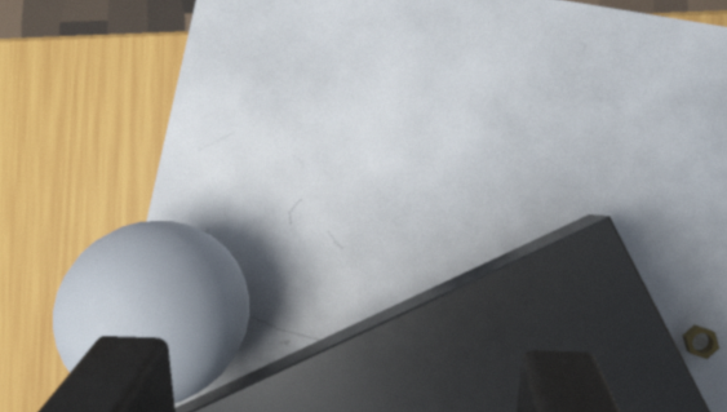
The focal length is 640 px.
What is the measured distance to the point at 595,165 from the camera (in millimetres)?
226

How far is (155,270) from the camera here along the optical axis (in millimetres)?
199

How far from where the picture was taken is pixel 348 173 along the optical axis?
243 millimetres

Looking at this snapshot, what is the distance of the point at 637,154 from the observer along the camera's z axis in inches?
8.78

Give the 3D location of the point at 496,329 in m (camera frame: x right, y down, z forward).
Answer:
(0.040, 0.037, 0.193)

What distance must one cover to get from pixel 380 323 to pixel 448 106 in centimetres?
8.6

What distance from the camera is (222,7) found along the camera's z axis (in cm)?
25.3

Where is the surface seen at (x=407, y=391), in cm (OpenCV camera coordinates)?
(1.4, 5.7, 19.8)

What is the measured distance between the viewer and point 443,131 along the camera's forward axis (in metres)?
0.236

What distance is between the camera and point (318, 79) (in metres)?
0.246

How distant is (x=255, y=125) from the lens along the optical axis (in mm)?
250
